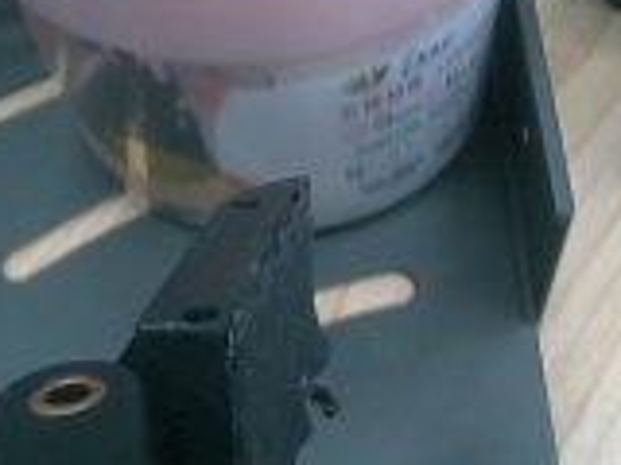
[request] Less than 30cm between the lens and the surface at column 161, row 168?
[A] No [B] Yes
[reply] B
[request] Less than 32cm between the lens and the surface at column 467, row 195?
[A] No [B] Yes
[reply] B
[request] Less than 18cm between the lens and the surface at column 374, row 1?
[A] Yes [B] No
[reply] A
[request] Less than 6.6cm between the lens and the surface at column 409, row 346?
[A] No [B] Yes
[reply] A
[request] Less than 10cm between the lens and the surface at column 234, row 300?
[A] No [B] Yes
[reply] B
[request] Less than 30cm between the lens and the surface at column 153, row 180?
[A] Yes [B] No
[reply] A
